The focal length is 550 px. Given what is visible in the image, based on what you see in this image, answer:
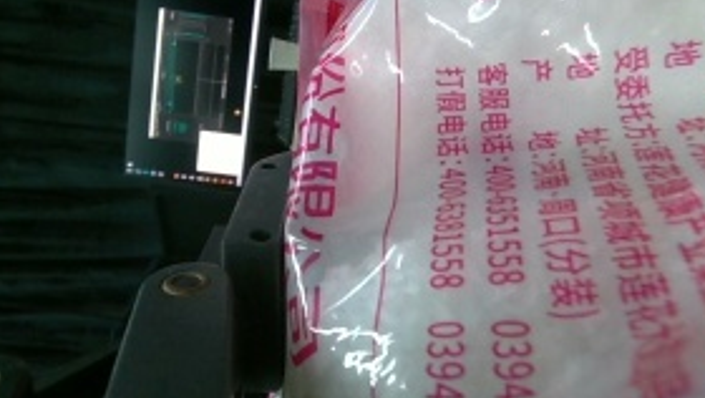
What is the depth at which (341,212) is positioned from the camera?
0.305 feet

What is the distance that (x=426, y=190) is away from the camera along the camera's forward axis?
93mm

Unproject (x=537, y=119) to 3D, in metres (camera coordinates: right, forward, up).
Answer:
(0.035, 0.105, 0.015)

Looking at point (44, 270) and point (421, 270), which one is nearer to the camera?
point (421, 270)

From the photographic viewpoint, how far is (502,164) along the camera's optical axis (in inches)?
3.76

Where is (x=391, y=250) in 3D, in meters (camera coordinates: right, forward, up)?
(0.006, 0.085, -0.008)

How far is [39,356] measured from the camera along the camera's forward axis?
220.8cm

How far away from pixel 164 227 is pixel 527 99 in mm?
2081

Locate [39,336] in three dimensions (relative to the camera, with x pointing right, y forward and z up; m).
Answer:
(-1.263, 2.184, -0.554)

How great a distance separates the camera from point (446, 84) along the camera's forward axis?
0.365ft

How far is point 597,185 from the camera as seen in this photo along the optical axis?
0.089 meters

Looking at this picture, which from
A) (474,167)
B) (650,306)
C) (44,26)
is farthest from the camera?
(44,26)

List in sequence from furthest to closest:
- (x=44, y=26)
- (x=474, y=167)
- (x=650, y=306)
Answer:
1. (x=44, y=26)
2. (x=474, y=167)
3. (x=650, y=306)

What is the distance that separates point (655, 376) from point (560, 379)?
11 millimetres

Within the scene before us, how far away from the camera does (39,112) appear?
201.5 centimetres

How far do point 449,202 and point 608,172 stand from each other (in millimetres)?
27

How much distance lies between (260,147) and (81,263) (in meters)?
0.934

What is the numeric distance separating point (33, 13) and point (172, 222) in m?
0.891

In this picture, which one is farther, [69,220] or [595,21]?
[69,220]

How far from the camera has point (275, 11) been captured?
5.743 feet

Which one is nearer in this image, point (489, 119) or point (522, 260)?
point (522, 260)

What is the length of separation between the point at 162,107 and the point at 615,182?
1819 mm

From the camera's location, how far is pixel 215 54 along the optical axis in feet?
5.719
